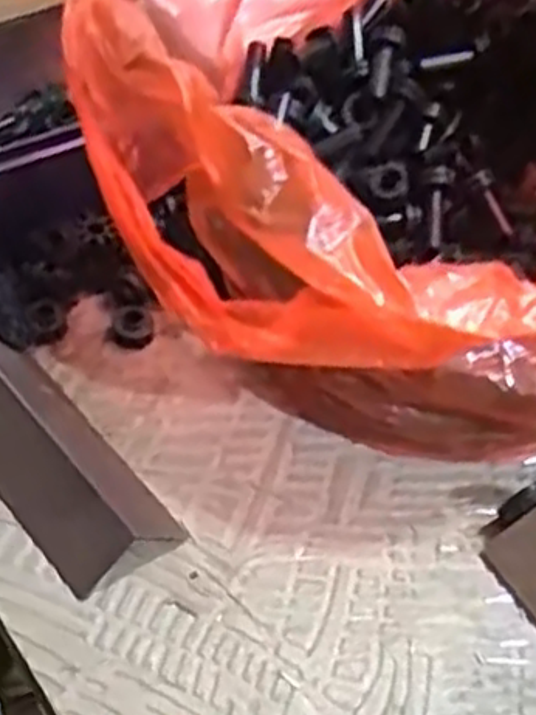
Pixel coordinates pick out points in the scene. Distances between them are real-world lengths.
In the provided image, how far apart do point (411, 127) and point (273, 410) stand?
17.1 centimetres

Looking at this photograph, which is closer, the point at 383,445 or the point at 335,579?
the point at 335,579

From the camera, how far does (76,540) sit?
334 millimetres

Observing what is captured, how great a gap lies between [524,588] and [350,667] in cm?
7.8

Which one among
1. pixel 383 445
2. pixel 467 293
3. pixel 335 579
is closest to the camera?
pixel 467 293

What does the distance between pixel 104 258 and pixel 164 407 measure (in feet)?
0.269

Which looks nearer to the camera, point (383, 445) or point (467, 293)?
point (467, 293)

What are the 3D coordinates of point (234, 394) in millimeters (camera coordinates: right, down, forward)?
(-15, 18, 408)

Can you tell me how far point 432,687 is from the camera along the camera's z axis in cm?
32.7

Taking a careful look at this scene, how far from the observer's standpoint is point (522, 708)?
12.88 inches

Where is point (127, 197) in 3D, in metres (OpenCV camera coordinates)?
(-0.056, -0.060, 0.374)

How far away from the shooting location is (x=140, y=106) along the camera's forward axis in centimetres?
34.6

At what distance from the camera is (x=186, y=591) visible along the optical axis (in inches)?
13.37

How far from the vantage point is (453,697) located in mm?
326

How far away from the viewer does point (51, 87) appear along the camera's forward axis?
0.494 m

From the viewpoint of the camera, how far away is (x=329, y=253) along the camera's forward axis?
1.025ft

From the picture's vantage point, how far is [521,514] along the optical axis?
1.194 feet

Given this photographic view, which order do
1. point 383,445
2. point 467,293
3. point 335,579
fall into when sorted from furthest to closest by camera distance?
point 383,445 > point 335,579 > point 467,293

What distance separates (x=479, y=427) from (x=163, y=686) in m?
0.164

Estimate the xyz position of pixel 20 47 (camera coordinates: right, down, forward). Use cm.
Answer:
(-12.6, -15.1, 48.4)

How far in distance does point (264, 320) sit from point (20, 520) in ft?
0.397
